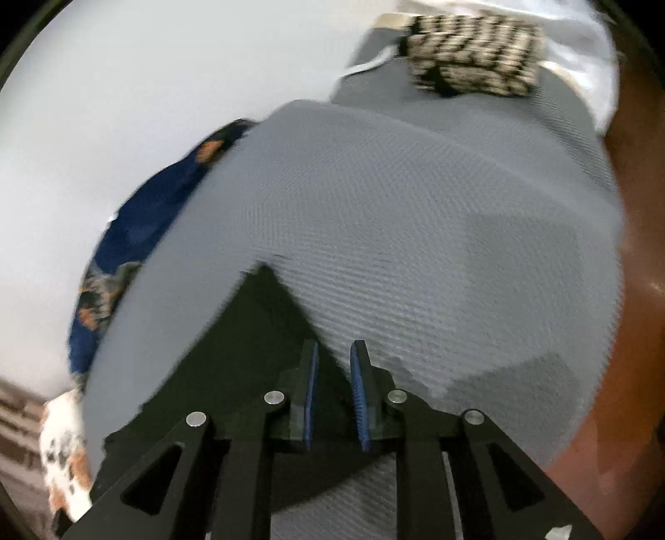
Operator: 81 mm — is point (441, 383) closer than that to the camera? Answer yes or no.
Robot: No.
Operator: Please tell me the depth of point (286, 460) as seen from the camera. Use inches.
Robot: 5.5 in.
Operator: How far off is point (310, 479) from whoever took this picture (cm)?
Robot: 12.7 cm.
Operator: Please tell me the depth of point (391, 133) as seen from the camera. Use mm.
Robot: 216 mm.
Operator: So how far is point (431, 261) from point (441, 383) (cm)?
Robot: 7.3 cm.
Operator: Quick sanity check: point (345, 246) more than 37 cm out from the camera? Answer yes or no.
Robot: No.
